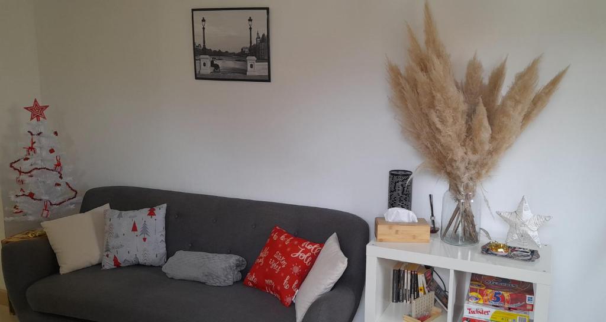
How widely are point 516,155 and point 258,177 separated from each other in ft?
4.66

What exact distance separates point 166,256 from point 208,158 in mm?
632

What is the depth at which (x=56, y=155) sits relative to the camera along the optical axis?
3420 millimetres

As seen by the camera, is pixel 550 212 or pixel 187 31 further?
pixel 187 31

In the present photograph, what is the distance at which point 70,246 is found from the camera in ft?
9.66

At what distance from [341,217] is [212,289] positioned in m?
0.75

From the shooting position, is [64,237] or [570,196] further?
[64,237]

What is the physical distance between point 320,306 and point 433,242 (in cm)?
59

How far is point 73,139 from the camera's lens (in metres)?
3.68

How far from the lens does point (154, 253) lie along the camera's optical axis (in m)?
2.94

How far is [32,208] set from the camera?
332cm

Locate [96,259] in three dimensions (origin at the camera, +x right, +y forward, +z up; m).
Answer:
(-1.19, 2.99, -0.57)

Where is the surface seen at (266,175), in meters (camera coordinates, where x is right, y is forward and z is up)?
(-0.21, 3.04, -0.09)

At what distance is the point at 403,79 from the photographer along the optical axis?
2395 mm

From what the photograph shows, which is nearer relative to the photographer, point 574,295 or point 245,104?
point 574,295

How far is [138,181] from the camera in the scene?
11.5 feet

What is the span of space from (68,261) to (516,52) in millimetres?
2582

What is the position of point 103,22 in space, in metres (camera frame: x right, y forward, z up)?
(-1.31, 3.43, 0.91)

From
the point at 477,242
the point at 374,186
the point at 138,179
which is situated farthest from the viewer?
the point at 138,179

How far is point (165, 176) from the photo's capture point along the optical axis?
11.1 ft

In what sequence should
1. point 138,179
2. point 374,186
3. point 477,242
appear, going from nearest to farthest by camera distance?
point 477,242
point 374,186
point 138,179

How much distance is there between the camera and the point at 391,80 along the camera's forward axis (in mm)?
2471

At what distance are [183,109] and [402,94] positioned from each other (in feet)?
4.76
